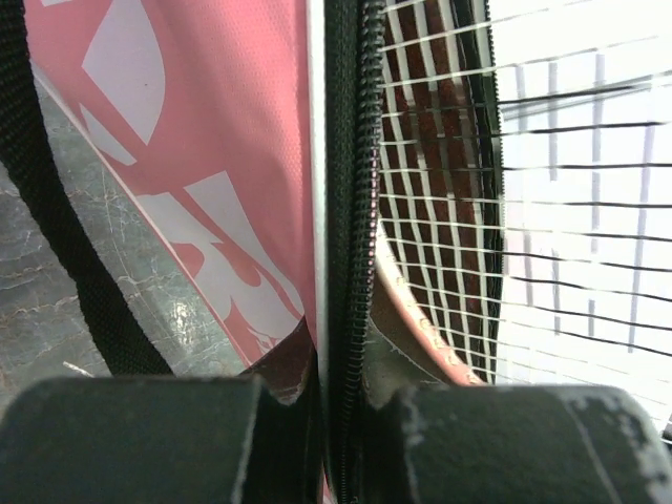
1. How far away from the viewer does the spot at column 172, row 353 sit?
~27.7 cm
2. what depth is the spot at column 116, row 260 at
~24.8 cm
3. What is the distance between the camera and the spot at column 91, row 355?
~23.3 cm
